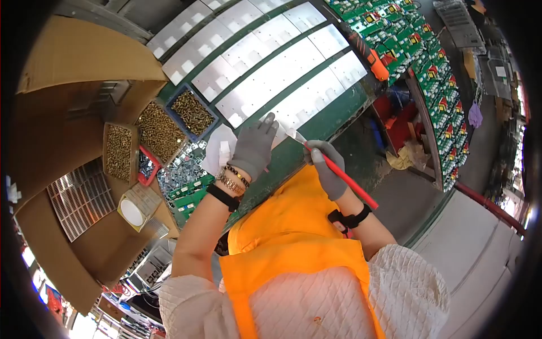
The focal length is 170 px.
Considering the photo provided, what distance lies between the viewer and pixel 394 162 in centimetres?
105.8

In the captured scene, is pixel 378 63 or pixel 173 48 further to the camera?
pixel 378 63

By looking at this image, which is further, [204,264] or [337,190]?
[337,190]

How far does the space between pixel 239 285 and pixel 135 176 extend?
44.4 cm

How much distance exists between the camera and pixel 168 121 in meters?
0.419

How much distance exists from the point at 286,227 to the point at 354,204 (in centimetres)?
16.9

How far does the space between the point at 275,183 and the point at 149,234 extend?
1.846 feet

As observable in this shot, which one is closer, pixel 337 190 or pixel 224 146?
pixel 337 190

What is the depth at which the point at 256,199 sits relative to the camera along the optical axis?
53.6cm

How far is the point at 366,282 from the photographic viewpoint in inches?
6.63

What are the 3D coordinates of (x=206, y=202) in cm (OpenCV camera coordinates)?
(-13.0, 7.9, 32.8)

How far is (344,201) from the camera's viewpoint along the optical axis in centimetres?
36.9

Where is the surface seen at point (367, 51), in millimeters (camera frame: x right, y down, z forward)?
(296, -344, 388)

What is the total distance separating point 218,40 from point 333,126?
0.412m

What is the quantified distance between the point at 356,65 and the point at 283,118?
0.919 ft

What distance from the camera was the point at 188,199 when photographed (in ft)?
1.640

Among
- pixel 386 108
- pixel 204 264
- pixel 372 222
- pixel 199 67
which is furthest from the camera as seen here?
pixel 386 108

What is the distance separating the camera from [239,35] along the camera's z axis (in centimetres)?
38.3

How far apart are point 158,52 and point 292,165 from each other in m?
0.541

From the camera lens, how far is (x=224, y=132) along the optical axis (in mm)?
465

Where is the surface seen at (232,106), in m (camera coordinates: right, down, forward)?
(-0.101, -0.148, 0.428)

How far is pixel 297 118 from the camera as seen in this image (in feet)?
1.474

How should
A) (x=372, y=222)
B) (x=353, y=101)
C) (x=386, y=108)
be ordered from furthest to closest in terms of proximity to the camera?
1. (x=386, y=108)
2. (x=353, y=101)
3. (x=372, y=222)
